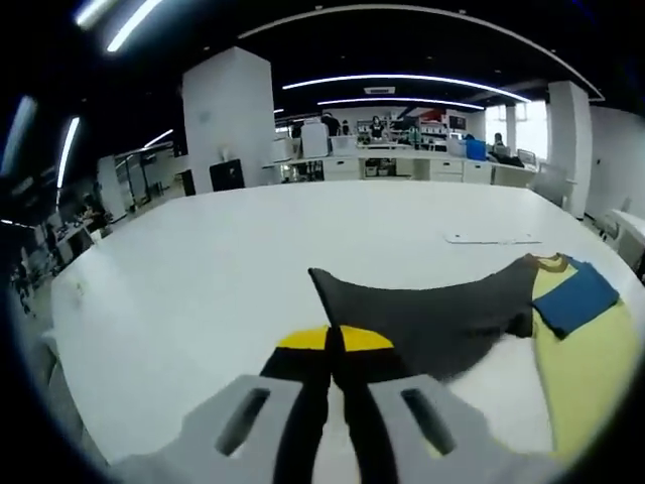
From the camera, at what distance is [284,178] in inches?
104.19

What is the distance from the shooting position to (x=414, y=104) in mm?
5063

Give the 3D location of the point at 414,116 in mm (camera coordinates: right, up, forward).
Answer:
(2447, 3622, 5229)

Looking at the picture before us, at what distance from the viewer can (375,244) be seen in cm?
45.2

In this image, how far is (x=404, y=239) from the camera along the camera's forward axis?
45.5 cm

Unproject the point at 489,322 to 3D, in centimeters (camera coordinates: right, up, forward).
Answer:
(19.4, -10.3, 19.5)

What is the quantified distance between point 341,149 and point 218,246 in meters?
1.931

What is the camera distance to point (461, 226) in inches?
18.24

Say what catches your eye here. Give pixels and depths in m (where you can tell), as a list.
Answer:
- strip (501, 238): 0.386 m
- blue sleeve (575, 298)
- dark grey sleeve (433, 313)

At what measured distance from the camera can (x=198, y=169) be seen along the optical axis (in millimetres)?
2400

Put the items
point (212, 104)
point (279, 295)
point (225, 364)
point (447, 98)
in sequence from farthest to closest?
point (447, 98) → point (212, 104) → point (279, 295) → point (225, 364)

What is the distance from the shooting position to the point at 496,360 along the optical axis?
0.161 metres

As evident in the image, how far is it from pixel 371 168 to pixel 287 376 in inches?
193.37

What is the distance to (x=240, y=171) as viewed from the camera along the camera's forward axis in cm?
223.5

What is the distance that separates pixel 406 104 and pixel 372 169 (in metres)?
2.792

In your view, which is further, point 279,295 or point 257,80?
point 257,80

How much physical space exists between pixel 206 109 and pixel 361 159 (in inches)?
86.92

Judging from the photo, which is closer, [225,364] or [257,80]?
[225,364]
